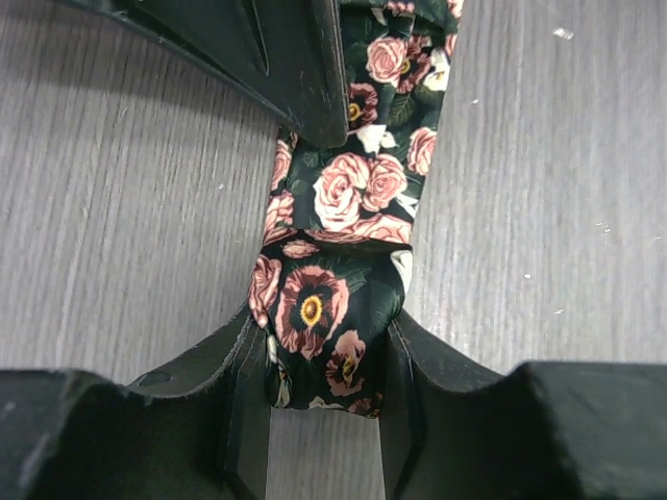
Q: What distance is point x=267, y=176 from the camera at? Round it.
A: 0.16 m
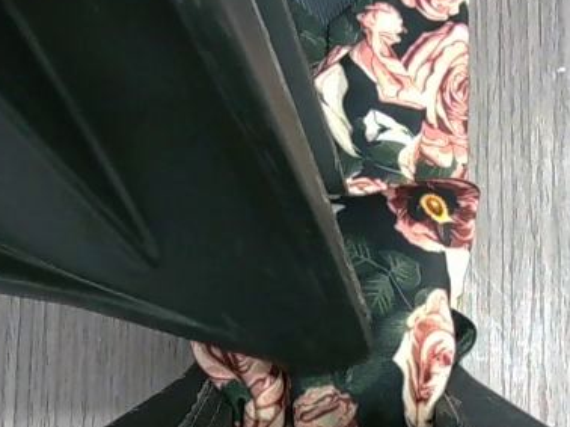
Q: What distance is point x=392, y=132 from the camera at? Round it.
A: 0.11 m
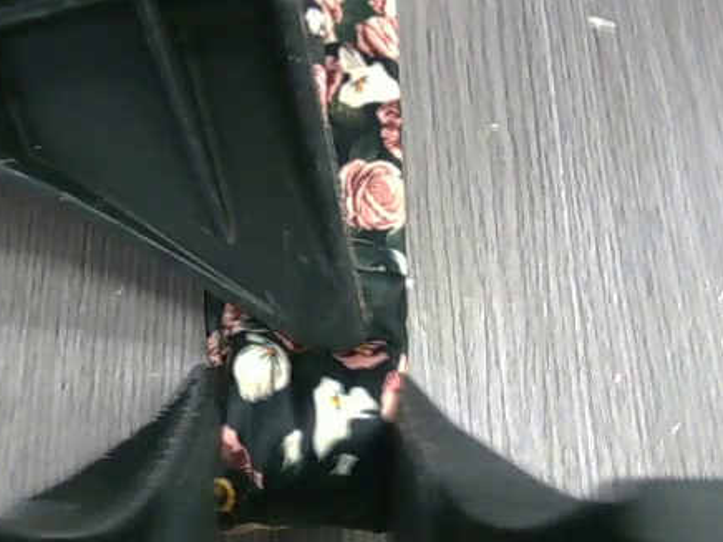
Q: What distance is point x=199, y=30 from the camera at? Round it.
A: 0.11 m
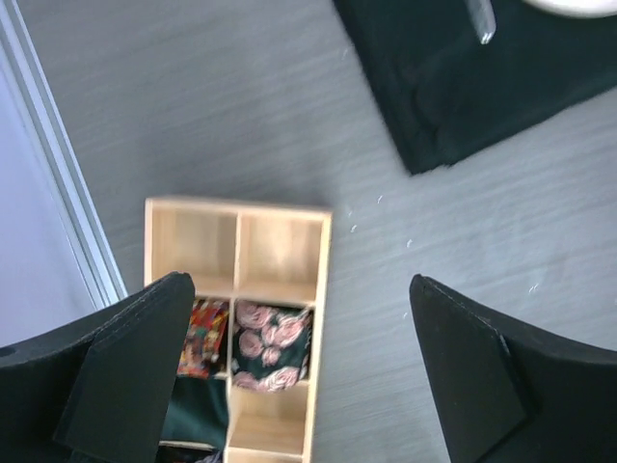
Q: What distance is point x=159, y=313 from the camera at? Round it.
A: 0.11 m
